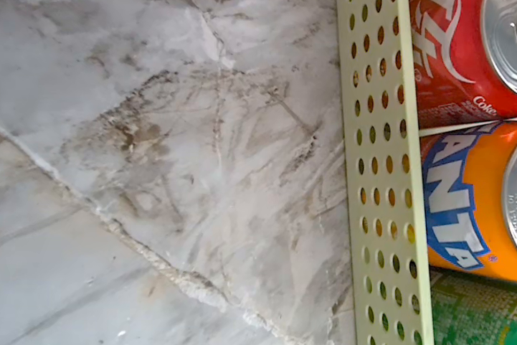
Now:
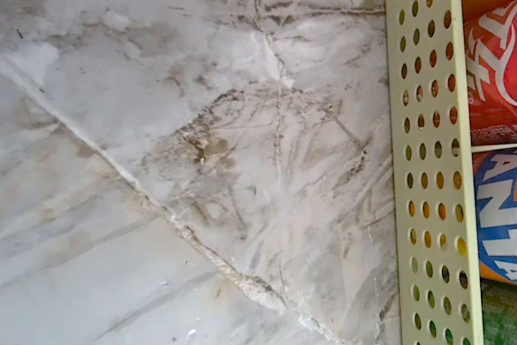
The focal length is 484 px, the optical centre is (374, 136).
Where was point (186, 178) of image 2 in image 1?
[112, 167]
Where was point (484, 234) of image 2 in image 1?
[433, 219]
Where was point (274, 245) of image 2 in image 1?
[215, 238]
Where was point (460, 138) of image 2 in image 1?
[407, 117]
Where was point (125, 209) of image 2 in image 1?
[42, 201]
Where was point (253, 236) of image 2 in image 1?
[190, 228]
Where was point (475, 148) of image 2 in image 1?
[425, 129]
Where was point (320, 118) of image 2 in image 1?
[264, 102]
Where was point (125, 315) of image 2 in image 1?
[43, 317]
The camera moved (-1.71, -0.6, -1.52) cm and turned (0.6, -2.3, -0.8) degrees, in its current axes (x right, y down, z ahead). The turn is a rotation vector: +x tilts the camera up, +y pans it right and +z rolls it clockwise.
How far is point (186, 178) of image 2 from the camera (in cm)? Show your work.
Same point in image 1: (112, 167)
Lens distortion: small
Without the rotation = (112, 167) rotated by (-0.6, 2.3, 0.8) degrees = (136, 168)
Parallax in x = 136 - 186 = -50 px
Pixels from centre = 136 - 374 = -238 px
Depth = (focal length * move right - pixels from centre * move ahead) / parallax = (484 * (-1.71) - (-238) * (-1.52)) / (-50) = (-827.64 - 361.76) / (-50) = -1189.4 / (-50) = 23.8 cm
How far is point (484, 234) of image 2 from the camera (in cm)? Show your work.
Same point in image 1: (433, 219)
Lens distortion: small, but non-square pixels can throw off triangulation
Estimated depth ≈ 22.3 cm
